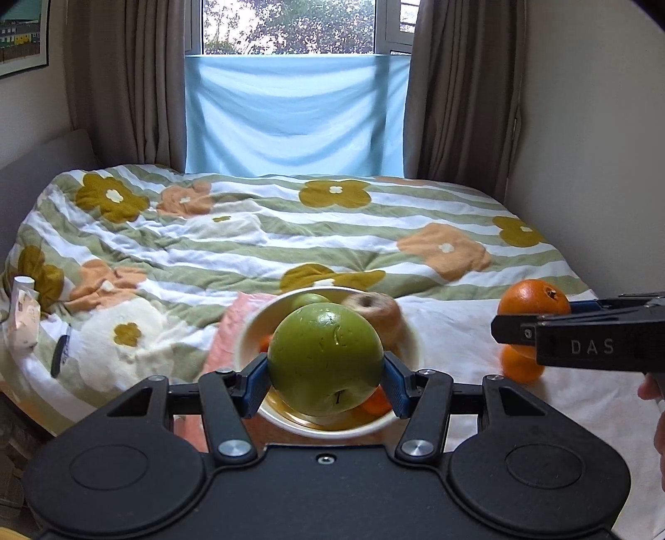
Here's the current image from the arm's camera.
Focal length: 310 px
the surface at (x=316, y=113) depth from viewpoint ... 52.8 in.
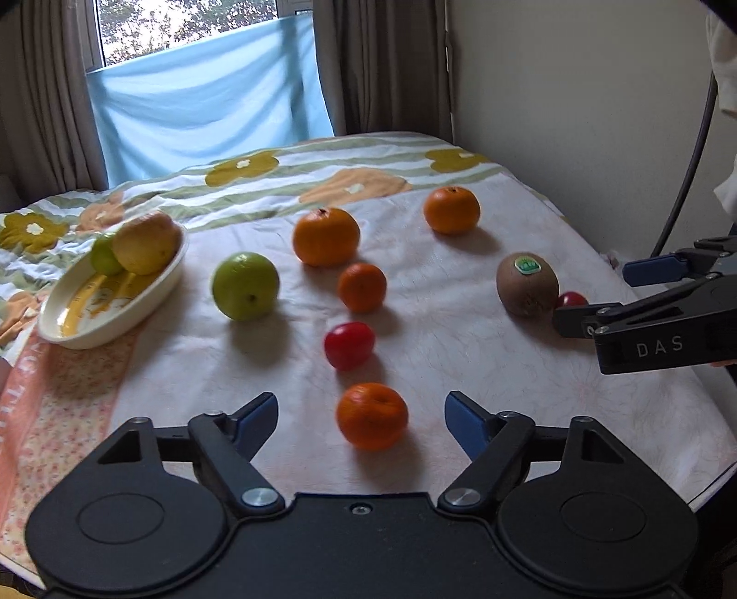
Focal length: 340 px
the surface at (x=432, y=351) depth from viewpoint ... 9.0 in.
